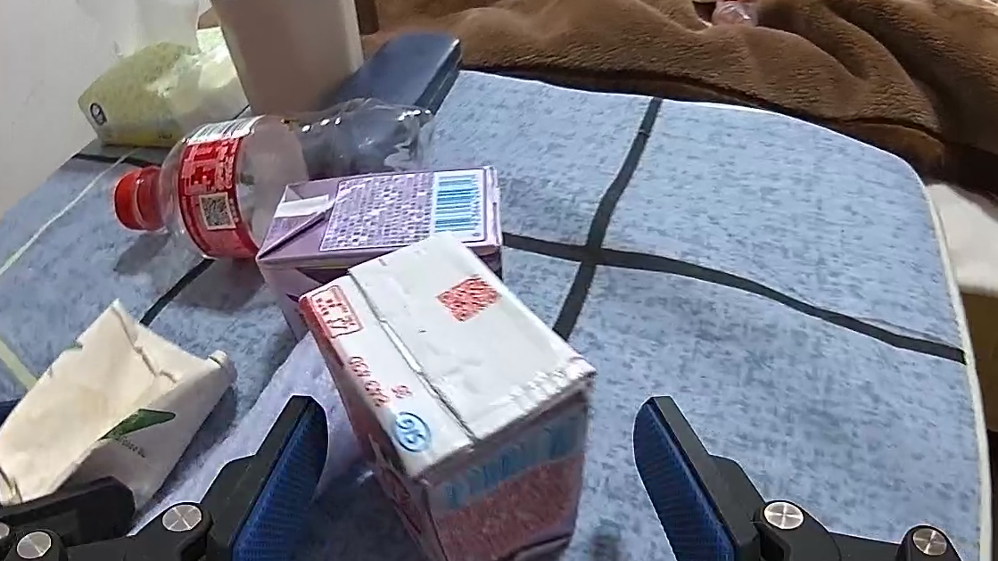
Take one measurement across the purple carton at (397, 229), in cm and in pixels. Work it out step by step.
Real size ≈ 7.2 cm
Edge pixels: (261, 271), (499, 198)
Apparent size = √((499 - 261)² + (271 - 198)²) = 249 px
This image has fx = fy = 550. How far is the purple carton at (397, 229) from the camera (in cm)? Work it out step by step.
Distance from the camera = focal length × real size / apparent size = 550 × 7.2 / 249 = 15.9 cm
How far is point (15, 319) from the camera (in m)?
0.218
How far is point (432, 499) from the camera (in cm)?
8.2
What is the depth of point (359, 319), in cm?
10.0
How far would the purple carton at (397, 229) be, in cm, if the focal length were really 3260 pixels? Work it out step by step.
Distance from the camera = focal length × real size / apparent size = 3260 × 7.2 / 249 = 94.3 cm
